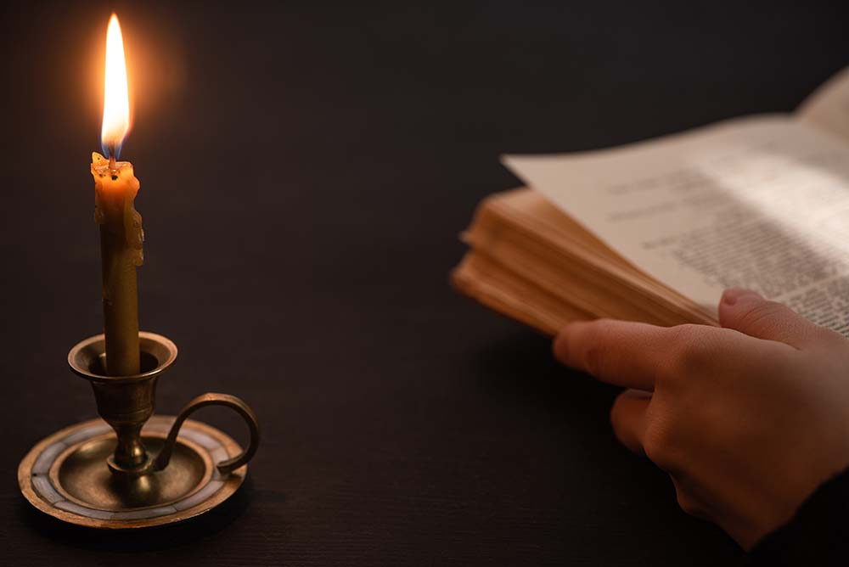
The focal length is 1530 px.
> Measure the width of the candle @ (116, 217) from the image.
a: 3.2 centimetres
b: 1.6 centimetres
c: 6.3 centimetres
b
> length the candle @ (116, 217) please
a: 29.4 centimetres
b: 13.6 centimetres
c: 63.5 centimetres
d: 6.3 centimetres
b
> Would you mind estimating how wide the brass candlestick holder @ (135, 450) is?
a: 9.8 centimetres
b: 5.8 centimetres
a
